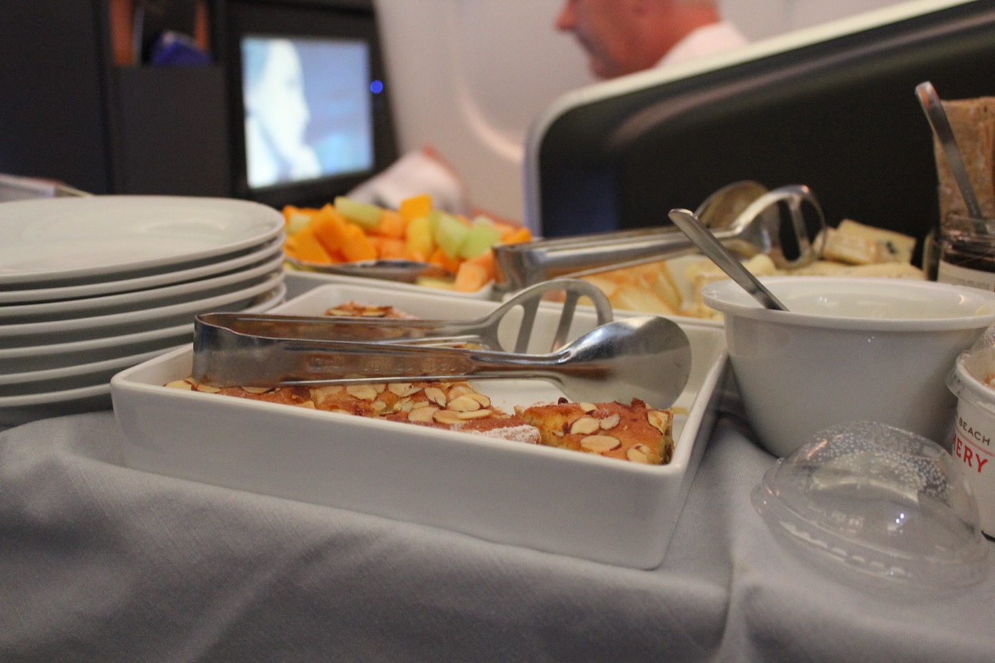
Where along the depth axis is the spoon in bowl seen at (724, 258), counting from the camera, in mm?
481 millimeters
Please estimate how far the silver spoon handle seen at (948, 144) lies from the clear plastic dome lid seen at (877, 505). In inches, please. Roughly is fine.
10 inches
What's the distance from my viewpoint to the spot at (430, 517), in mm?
451 millimeters
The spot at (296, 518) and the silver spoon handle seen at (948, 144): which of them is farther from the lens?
The silver spoon handle seen at (948, 144)
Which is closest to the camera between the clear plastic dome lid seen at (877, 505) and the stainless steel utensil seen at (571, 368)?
The clear plastic dome lid
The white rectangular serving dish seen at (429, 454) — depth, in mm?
439 millimeters
